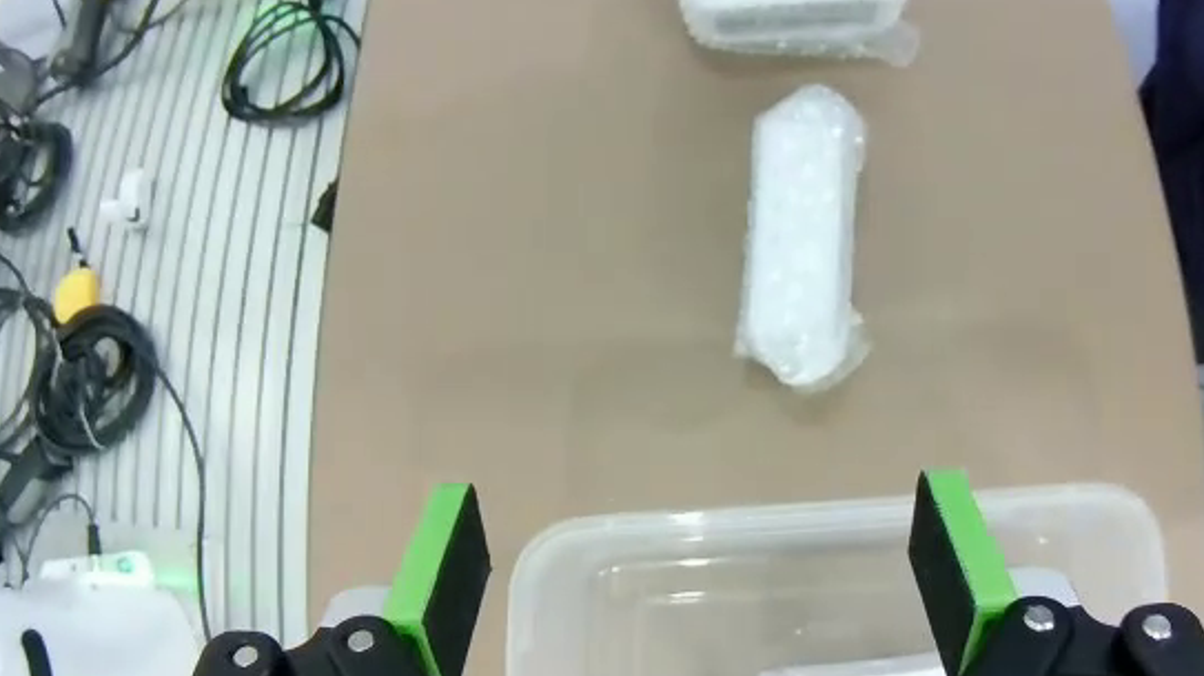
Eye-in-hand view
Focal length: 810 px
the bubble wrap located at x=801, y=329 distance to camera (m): 0.42
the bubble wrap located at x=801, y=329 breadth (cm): 6
